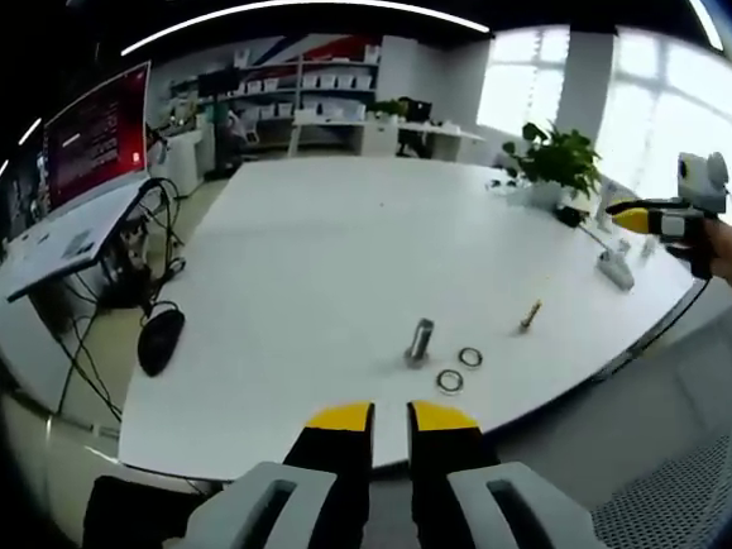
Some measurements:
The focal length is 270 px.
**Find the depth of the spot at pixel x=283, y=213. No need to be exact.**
64 centimeters.

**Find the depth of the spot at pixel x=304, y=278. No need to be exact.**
44 centimeters.

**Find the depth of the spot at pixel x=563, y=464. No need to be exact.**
19 centimeters.

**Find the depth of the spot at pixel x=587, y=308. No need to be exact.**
42 centimeters.

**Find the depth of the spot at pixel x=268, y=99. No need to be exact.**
416 centimeters.

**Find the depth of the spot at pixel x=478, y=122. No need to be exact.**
402 centimeters.

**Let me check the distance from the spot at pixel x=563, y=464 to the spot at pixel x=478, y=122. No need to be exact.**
519 centimeters.

